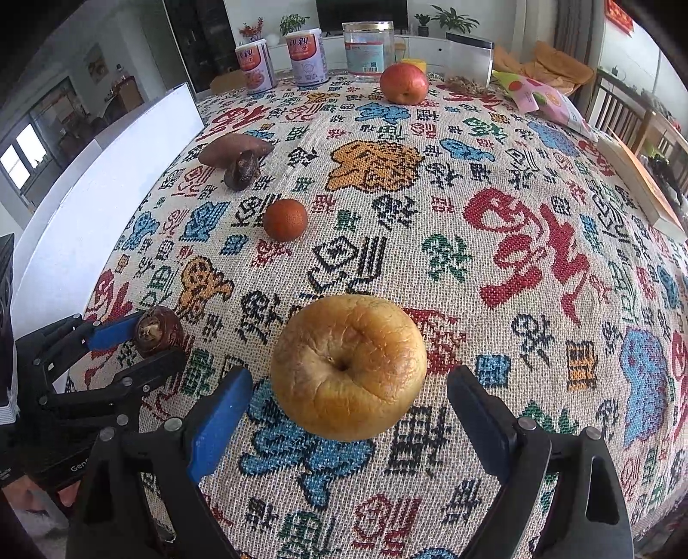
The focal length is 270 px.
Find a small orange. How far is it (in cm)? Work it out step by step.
Pixel: (285, 219)
Endpoints: (262, 220), (308, 220)
Size in the image = 308 - 262 = 46 px
True size: about 3.2 cm
Depth = focal length * true size / size in the image = 270 * 3.2 / 46 = 18.8 cm
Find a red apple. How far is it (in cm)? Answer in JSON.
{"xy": [403, 83], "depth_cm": 25.6}
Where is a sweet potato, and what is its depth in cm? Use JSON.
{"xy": [234, 148], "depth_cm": 23.1}
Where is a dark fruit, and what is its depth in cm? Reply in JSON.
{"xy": [157, 331], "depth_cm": 14.3}
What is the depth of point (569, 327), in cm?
13.5
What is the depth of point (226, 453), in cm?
12.1
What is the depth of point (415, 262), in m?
0.169
